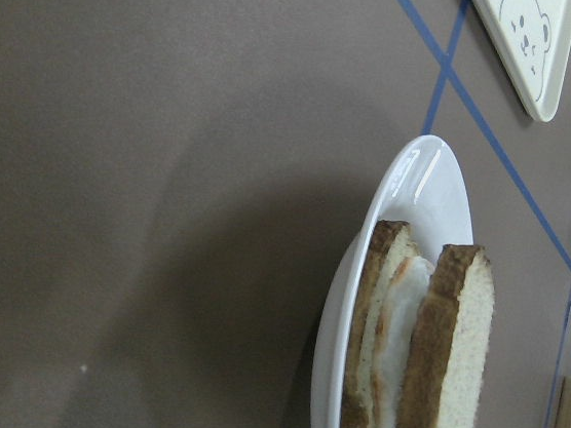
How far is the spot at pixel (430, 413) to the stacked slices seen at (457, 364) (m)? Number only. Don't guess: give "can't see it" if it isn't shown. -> 0.024
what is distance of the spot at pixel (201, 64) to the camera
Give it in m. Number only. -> 0.187
